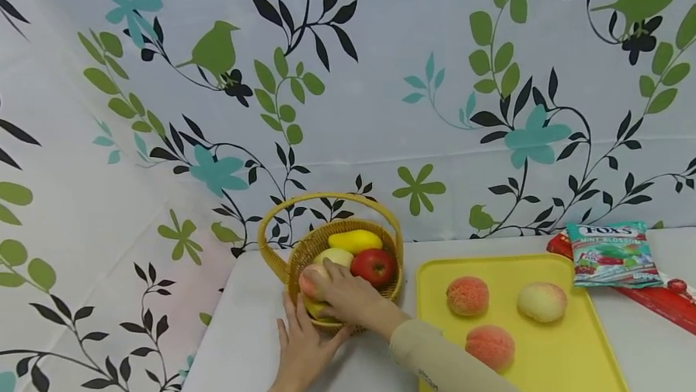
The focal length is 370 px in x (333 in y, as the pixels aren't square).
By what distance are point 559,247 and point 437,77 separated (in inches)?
17.27

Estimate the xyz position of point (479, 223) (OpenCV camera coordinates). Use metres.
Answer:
(0.279, 0.064, 0.771)

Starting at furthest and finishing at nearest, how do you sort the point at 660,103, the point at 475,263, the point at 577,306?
the point at 475,263
the point at 577,306
the point at 660,103

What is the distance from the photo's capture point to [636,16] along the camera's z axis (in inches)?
18.54

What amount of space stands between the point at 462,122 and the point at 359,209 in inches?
11.76

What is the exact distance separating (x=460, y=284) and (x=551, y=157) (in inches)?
11.59

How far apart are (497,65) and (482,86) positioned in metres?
0.038

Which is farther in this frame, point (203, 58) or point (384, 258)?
point (384, 258)

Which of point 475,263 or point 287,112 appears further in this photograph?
point 475,263

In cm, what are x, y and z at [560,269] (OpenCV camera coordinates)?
(40.8, 15.6, 68.1)

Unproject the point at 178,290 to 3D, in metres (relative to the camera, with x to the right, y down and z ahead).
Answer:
(-0.315, 0.197, 0.710)

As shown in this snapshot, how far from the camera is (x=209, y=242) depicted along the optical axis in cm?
82.0

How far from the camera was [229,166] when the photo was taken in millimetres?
734

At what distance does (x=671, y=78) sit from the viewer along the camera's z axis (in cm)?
51.4

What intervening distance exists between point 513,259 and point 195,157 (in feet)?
2.134

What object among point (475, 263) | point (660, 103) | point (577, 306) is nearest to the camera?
point (660, 103)

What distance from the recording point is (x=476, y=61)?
542mm

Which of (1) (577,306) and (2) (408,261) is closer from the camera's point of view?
(1) (577,306)

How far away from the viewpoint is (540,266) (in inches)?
27.54

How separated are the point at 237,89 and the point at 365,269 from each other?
406 mm

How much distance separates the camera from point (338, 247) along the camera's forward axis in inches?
30.94

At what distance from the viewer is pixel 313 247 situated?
81.3cm

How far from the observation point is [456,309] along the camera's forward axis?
0.628 meters
